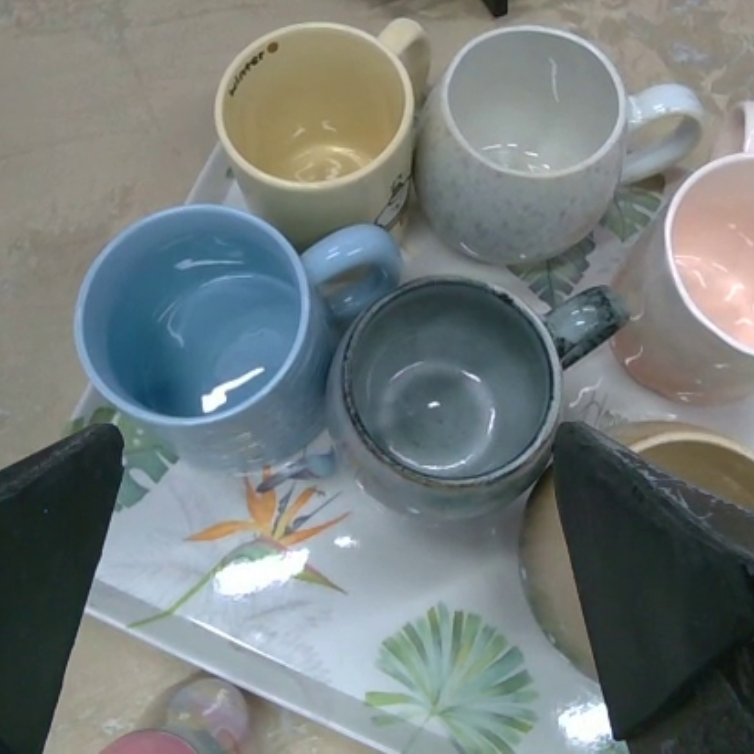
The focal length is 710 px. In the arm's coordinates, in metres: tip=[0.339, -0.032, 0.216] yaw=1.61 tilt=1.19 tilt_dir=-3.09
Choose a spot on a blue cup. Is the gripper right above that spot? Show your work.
Blue cup: pixel (209, 325)
Spot straight below the gripper: (367, 521)
Offset right in the picture ≈ -0.077 m
Offset up in the picture ≈ 0.090 m
Picture right, in the arm's axes = (cos(yaw), sin(yaw)) = (cos(1.61), sin(1.61)) = (-0.039, 0.999)
Picture up, in the arm's axes = (-sin(yaw), cos(yaw)) = (-0.999, -0.039)
Move = offset right × picture right + offset up × picture up = -0.077 × (-0.039, 0.999) + 0.090 × (-0.999, -0.039) = (-0.087, -0.080) m
Goal = tip + move = (0.339, -0.032) + (-0.087, -0.080) = (0.252, -0.112) m
Length of the move = √((-0.087)² + (-0.080)²) = 0.118 m
Lined up (within 0.02 m)? 0.118 ≥ 0.02, so no
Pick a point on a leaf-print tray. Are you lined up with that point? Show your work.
Leaf-print tray: pixel (387, 627)
Spot straight below the gripper: (367, 521)
Offset right in the picture ≈ 0.009 m
Offset up in the picture ≈ -0.045 m
Picture right, in the arm's axes = (cos(yaw), sin(yaw)) = (cos(1.61), sin(1.61)) = (-0.039, 0.999)
Picture up, in the arm's axes = (-sin(yaw), cos(yaw)) = (-0.999, -0.039)
Move = offset right × picture right + offset up × picture up = 0.009 × (-0.039, 0.999) + (-0.045) × (-0.999, -0.039) = (0.045, 0.011) m
Goal = tip + move = (0.339, -0.032) + (0.045, 0.011) = (0.384, -0.021) m
Length of the move = √(0.045² + 0.011²) = 0.046 m
Lined up (within 0.02 m)? 0.046 ≥ 0.02, so no
